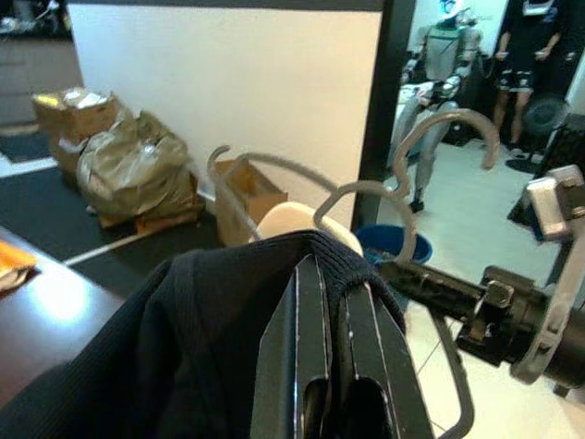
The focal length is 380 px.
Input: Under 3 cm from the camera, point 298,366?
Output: no
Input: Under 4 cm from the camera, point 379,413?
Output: no
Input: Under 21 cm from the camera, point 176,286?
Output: yes
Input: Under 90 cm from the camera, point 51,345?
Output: yes
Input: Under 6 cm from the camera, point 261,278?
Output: no
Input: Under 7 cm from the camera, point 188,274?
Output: no
